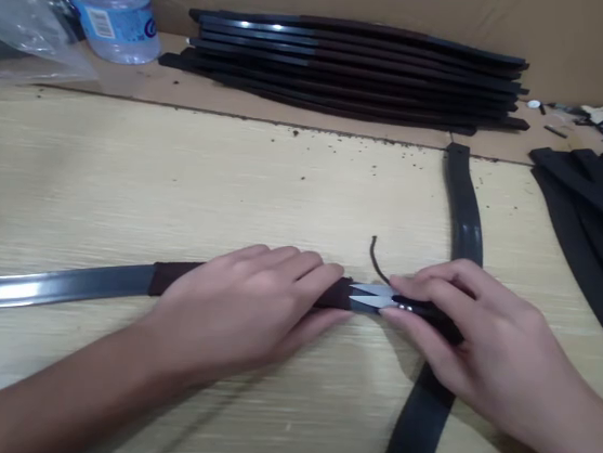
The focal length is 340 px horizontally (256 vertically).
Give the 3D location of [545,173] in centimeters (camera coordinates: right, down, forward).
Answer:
(28.7, -8.1, 36.7)

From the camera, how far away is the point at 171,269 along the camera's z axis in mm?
260

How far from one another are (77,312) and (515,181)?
0.434m

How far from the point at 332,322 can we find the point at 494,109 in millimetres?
375

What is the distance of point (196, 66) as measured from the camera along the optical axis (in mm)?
385

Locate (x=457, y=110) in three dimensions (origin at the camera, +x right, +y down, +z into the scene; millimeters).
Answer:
(189, -184, 371)

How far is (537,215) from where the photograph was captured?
0.348 metres

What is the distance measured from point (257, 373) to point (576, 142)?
1.693ft

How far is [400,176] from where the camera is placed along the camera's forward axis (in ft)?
1.151

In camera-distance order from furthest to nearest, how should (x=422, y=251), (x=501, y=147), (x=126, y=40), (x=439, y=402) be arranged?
(x=501, y=147), (x=126, y=40), (x=422, y=251), (x=439, y=402)

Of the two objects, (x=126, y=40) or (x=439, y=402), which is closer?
(x=439, y=402)

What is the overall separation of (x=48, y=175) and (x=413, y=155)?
1.157 feet

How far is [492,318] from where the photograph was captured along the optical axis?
0.187m

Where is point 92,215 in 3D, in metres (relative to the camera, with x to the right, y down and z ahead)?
(-0.166, -0.015, 0.296)

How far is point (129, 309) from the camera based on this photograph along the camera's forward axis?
0.857 ft

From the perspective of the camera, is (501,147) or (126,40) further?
(501,147)

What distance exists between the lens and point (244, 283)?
8.54 inches

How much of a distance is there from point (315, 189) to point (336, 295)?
0.440 feet

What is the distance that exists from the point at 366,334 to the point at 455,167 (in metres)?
0.237

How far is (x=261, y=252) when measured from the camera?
0.253 metres

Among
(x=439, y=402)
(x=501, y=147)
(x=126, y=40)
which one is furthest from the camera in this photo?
(x=501, y=147)

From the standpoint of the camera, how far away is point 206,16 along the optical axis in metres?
0.347

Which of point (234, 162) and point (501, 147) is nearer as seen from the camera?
point (234, 162)
